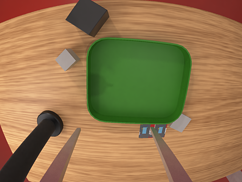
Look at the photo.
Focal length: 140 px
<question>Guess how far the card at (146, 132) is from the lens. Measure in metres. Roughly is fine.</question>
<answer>0.40 metres</answer>
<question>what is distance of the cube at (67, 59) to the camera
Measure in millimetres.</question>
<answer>292 millimetres</answer>
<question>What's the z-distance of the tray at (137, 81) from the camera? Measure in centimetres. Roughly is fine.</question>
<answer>35 centimetres</answer>
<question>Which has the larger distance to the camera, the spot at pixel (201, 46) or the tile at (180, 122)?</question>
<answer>the tile at (180, 122)</answer>
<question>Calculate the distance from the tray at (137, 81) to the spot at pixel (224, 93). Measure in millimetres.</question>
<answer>313 millimetres</answer>
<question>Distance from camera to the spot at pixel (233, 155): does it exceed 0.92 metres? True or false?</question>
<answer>false</answer>
